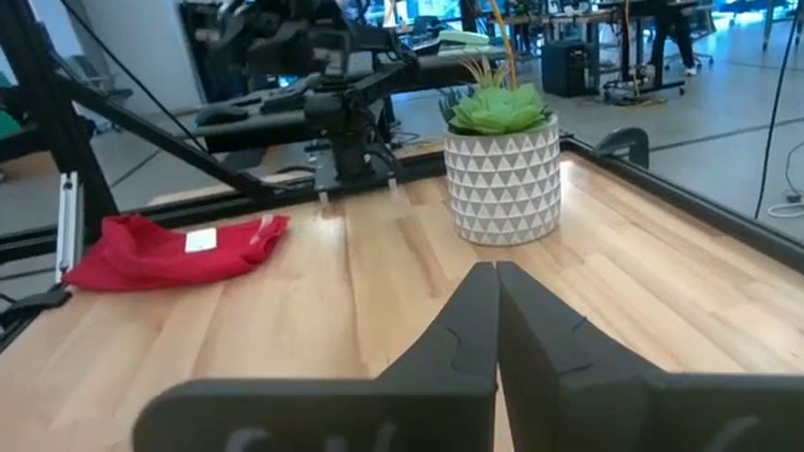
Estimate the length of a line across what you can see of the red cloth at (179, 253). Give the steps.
True span ≈ 22.4 cm
Edges: (87, 253), (269, 253)
Apparent span = 269 - 87 = 182 px
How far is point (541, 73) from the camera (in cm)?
490.6
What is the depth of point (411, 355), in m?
0.064
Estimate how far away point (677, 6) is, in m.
4.072
